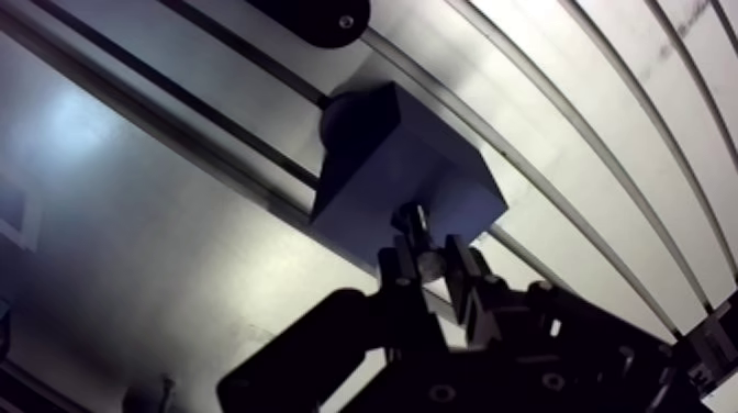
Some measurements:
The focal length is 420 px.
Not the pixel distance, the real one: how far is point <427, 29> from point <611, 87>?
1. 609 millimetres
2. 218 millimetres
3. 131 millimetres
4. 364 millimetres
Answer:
3. 131 millimetres
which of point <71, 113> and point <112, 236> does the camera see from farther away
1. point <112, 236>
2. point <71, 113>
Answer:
1. point <112, 236>
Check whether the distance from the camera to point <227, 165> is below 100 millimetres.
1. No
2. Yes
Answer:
1. No
